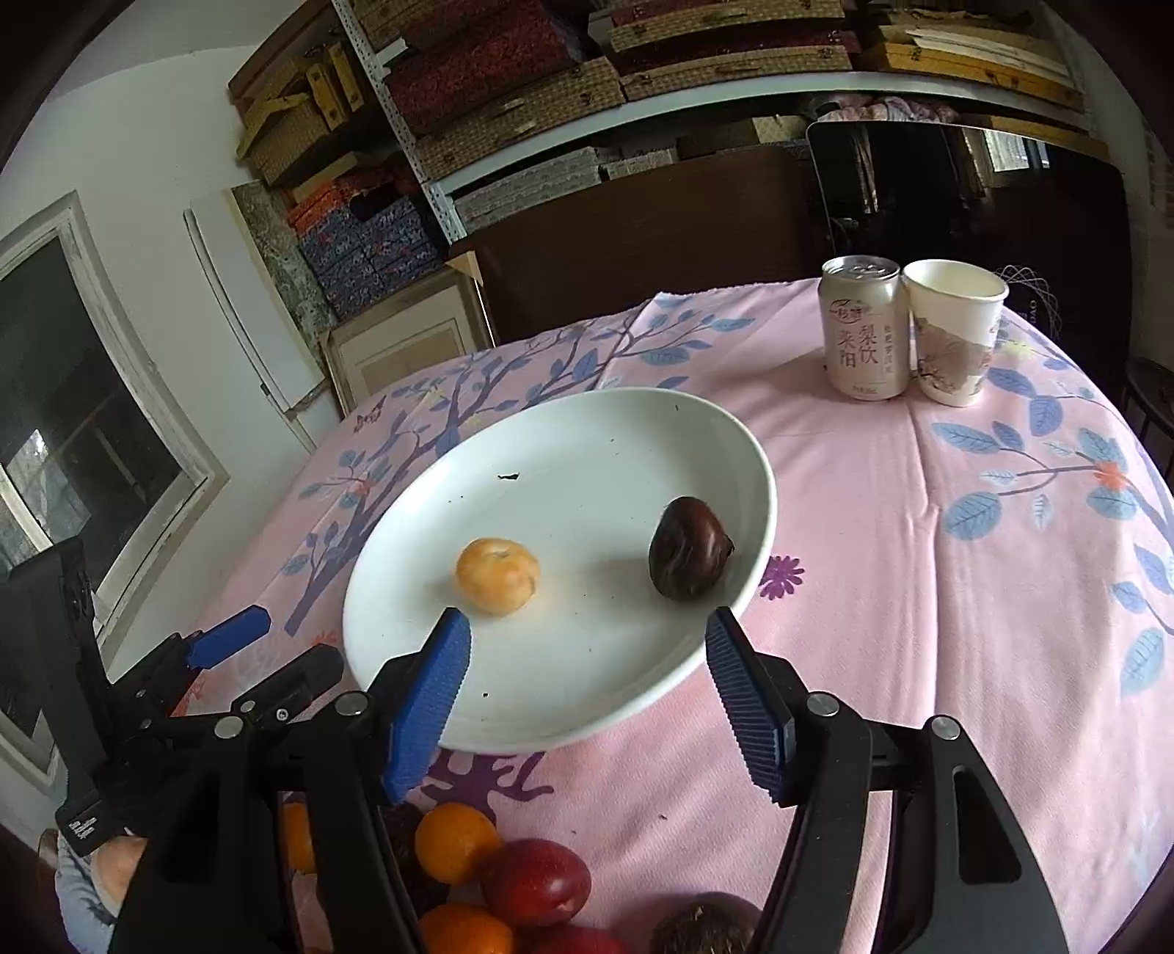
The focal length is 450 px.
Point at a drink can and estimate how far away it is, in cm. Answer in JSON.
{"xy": [864, 338], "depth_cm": 23.3}
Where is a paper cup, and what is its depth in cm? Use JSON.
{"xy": [954, 342], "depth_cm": 19.4}
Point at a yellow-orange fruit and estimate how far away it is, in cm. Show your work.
Position in the image: (497, 574)
Edge pixels: (467, 545), (525, 604)
Span in pixels = sqrt((525 - 467)^2 + (604 - 545)^2) = 83 px
Physical span: about 4.3 cm
Distance = focal length * physical span / span in pixels = 450 * 4.3 / 83 = 23.3 cm
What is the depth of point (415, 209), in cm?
103.8
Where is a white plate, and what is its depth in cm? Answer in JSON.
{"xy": [588, 683], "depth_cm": 18.9}
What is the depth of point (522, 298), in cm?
107.9
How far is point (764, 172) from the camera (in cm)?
73.4
